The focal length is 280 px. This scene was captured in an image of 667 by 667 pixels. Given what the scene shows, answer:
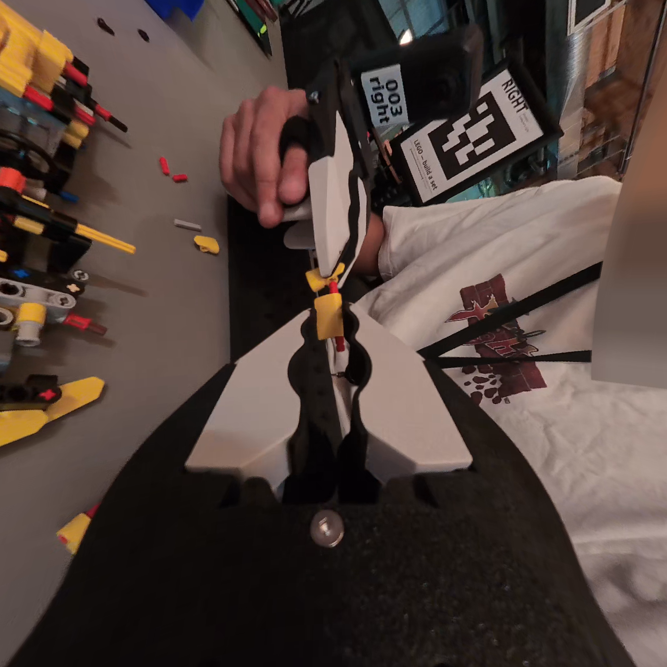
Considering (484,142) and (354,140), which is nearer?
(354,140)

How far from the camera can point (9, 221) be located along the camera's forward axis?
0.111m

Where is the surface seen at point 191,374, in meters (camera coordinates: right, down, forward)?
(-0.093, 0.027, 0.184)

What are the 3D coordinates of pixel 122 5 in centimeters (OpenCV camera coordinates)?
(-20.9, -32.5, 27.7)

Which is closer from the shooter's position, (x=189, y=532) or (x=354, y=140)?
(x=189, y=532)

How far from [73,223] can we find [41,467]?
10.3 cm

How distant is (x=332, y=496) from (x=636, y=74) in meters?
5.629

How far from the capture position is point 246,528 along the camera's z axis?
5.0cm

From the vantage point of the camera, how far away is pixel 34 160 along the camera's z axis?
5.05 inches

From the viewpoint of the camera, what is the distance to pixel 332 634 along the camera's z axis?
0.039 metres

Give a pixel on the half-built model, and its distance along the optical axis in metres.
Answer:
(32, 224), 0.117 metres

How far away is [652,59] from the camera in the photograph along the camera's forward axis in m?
2.416

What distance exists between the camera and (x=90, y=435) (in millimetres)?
131

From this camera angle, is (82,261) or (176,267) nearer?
(82,261)

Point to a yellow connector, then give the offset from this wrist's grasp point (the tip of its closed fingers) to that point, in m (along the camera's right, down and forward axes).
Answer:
[327, 317], offset (-0.003, 0.006, -0.003)

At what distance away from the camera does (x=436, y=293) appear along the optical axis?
0.365m

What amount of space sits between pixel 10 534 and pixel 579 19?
15.270 ft

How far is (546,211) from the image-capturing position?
36.6cm

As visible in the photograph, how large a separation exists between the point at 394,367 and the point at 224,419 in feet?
0.176
